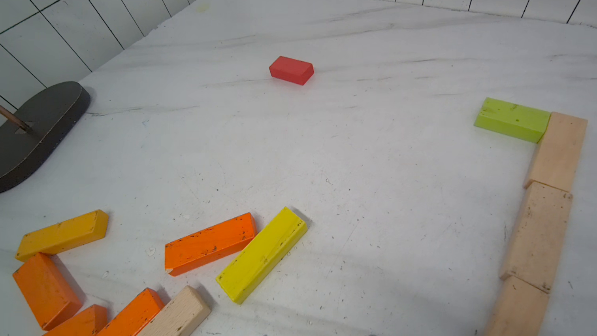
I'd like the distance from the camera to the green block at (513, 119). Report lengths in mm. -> approx. 269mm
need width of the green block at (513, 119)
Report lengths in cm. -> approx. 3.2cm
